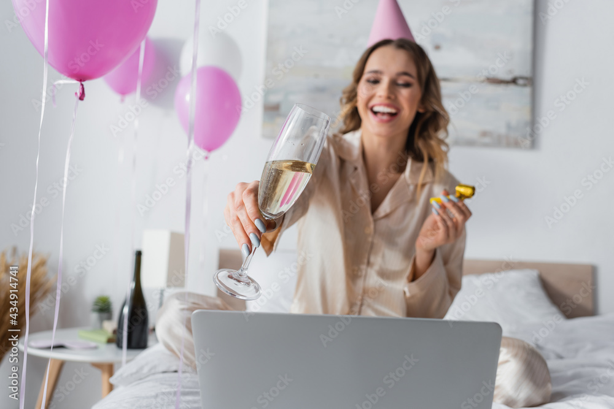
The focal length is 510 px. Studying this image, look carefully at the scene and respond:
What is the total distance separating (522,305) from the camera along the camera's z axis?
2131mm

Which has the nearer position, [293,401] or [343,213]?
[293,401]

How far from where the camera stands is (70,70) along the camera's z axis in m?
1.07

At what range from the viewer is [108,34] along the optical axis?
1.07 meters

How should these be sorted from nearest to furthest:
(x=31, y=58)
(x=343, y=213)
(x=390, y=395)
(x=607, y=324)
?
(x=390, y=395) → (x=343, y=213) → (x=607, y=324) → (x=31, y=58)

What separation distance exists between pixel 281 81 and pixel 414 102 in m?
1.12

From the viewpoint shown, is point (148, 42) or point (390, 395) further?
point (148, 42)

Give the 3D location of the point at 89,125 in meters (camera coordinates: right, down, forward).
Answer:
(-1.05, -0.38, 2.45)

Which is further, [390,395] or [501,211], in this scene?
[501,211]

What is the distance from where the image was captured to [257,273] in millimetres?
2127

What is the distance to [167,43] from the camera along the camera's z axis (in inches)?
98.1

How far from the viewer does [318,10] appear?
2.48m

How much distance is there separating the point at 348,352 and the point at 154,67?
2.17 m

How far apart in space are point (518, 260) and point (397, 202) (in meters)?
1.26

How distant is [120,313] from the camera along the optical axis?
2088 mm

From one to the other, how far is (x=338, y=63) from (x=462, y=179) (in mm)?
824

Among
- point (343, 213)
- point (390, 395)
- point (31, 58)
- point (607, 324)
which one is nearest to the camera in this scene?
point (390, 395)

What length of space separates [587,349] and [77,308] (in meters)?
2.13

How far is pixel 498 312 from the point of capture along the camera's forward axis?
2072 millimetres

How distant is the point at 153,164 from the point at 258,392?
1.97 metres

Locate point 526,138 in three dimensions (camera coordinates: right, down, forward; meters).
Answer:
(1.08, -0.32, 2.49)

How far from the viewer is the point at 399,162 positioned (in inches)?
62.2

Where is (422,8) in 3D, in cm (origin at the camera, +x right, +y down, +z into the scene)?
(57, -96, 249)
